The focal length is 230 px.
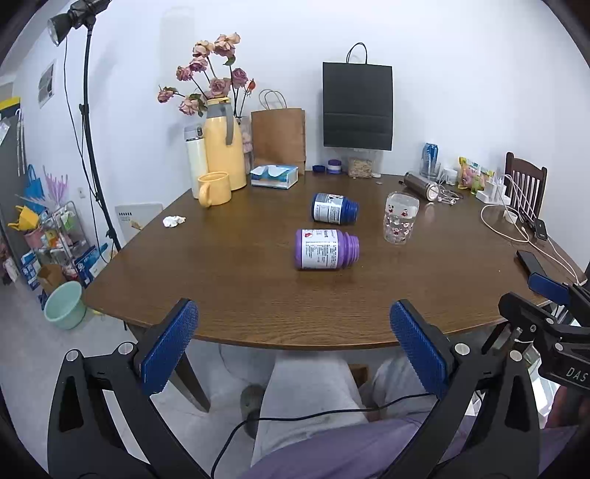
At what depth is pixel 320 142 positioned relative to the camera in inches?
34.07

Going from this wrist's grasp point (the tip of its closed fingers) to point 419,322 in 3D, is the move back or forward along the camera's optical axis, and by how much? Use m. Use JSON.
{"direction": "back", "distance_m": 0.048}

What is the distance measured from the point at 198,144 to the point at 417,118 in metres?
0.852

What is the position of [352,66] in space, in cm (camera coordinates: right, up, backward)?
(20.4, 58.1, -60.5)

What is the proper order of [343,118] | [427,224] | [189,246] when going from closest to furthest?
[189,246] → [427,224] → [343,118]

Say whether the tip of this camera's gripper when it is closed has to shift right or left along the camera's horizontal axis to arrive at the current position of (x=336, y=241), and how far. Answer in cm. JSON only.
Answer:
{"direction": "right", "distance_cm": 6.6}

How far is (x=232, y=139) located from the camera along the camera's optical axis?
2.037 feet

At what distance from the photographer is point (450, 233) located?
0.465 m

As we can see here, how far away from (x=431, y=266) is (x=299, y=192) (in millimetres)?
445

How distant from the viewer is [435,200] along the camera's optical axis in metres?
0.641

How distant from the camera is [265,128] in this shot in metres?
0.806

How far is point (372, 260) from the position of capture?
1.277 feet

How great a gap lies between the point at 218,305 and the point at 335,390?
23.4 cm

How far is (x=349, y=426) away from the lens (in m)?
0.236

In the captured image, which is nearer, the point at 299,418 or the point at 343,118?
the point at 299,418

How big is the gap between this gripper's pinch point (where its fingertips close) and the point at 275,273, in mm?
238

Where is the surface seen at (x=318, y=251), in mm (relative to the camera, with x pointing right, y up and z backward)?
(37, -25, -338)

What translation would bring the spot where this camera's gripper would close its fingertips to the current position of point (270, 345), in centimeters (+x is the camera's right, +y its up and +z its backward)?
(-2.7, -9.9, -12.2)

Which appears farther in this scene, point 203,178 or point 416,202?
point 203,178

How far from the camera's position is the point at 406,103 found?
738mm

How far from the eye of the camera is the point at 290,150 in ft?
2.720

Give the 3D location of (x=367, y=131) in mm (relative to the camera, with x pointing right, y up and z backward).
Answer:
(262, 365, -712)

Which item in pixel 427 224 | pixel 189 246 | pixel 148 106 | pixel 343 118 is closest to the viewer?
pixel 189 246

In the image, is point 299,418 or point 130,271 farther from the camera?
point 130,271

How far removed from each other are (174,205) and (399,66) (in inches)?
38.97

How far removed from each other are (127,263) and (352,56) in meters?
0.983

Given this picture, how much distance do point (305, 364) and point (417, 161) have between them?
923mm
